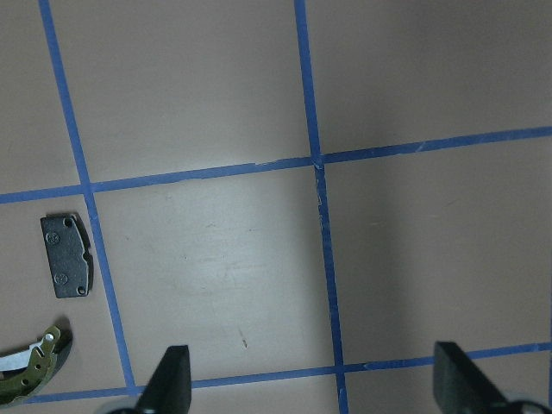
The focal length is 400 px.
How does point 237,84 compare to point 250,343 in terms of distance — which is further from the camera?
point 250,343

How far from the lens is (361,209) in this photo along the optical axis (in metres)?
0.416

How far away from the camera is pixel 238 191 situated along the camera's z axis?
0.414m

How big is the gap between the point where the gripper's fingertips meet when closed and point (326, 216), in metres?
0.265

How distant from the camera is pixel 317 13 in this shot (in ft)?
1.239

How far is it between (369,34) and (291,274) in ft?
0.833

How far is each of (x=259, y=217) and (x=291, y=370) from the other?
0.182 m

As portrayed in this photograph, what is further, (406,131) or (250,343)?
(250,343)

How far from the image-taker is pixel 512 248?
1.385ft

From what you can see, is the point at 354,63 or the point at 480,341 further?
the point at 480,341

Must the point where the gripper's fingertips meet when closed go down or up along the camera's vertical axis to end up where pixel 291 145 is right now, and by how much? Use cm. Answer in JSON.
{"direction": "up", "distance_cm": 12.1}

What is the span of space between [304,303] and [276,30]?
281mm

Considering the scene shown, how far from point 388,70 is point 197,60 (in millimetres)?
185

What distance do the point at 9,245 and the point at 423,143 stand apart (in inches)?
17.69

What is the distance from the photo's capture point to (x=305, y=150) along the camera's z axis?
15.92 inches

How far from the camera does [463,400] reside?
4.79 inches

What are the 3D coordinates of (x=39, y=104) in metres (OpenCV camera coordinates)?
(-0.239, -0.104, 0.399)

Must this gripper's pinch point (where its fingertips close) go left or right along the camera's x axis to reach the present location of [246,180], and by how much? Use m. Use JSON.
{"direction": "left", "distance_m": 0.045}

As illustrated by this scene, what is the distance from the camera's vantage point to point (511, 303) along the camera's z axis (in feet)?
1.426

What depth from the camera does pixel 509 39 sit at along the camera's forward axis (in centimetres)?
37.9

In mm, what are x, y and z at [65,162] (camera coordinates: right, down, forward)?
(-219, -47, 410)

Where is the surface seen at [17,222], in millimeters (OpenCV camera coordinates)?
(-277, 14, 424)

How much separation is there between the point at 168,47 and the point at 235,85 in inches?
2.89

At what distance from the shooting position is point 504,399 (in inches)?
4.38

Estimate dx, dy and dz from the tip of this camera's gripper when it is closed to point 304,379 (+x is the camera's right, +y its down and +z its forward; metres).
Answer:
(0.018, 0.138, 0.297)
